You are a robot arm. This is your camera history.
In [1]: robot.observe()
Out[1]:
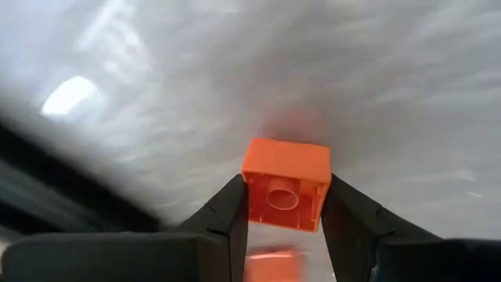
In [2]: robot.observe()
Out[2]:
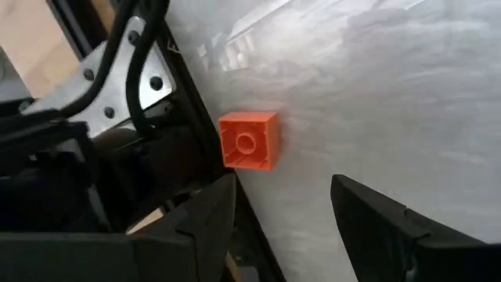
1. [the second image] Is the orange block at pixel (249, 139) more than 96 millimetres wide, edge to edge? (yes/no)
No.
